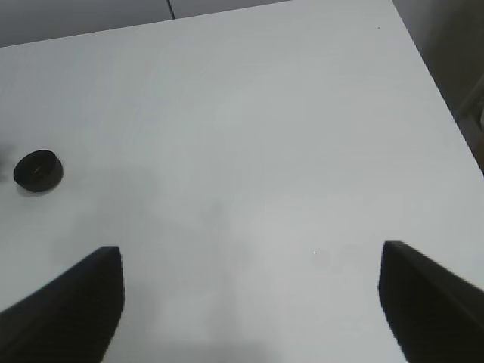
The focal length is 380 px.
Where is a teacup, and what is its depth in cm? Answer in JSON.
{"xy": [37, 170], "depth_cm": 45.7}
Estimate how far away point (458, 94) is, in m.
1.001
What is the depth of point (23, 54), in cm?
62.7
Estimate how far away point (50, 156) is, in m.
0.462
